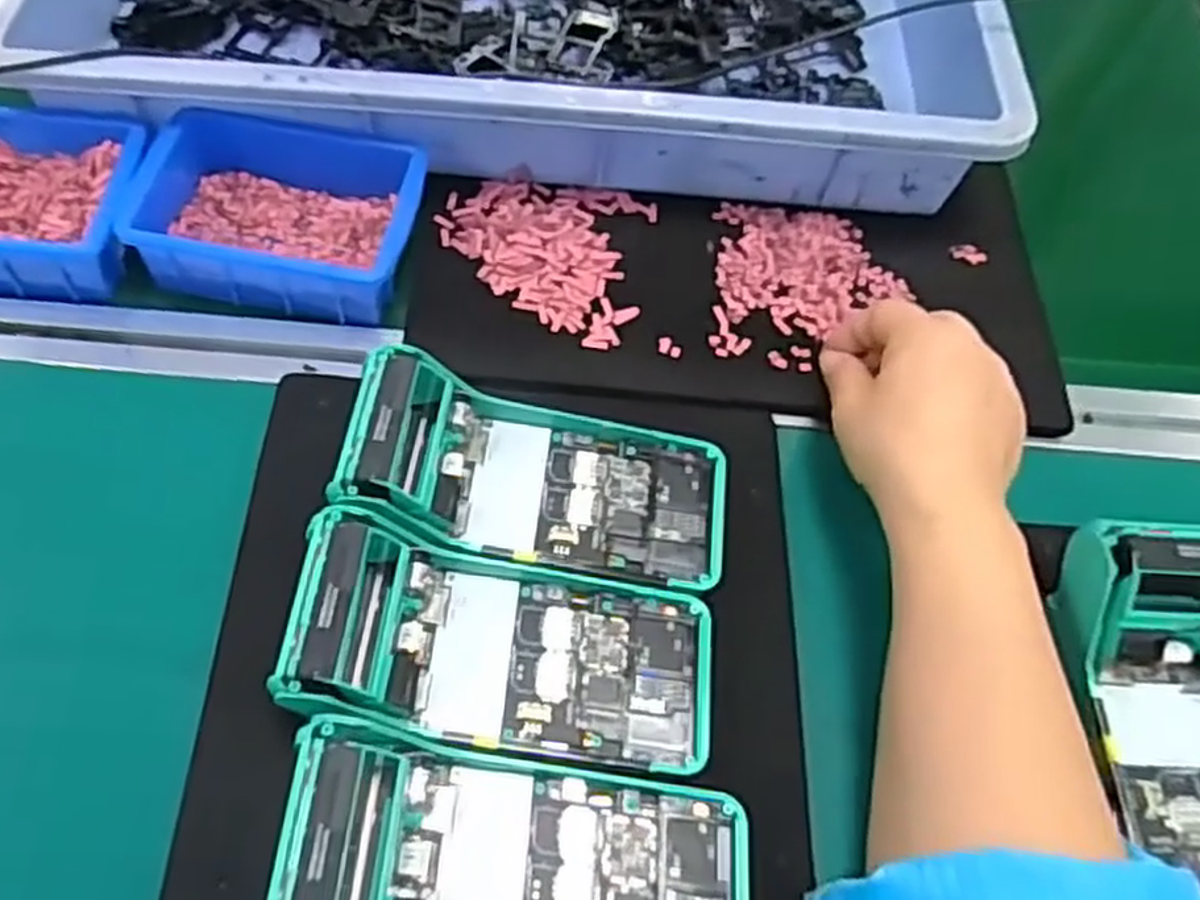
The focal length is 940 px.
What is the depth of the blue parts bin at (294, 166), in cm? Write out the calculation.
Edges: (131, 187), (406, 242)
Physical size ≈ 15.2 cm
Apparent size = √((406 - 131)² + (242 - 187)²) = 280 px
Depth = focal length × physical size / apparent size = 940 × 15.2 / 280 = 51.0 cm
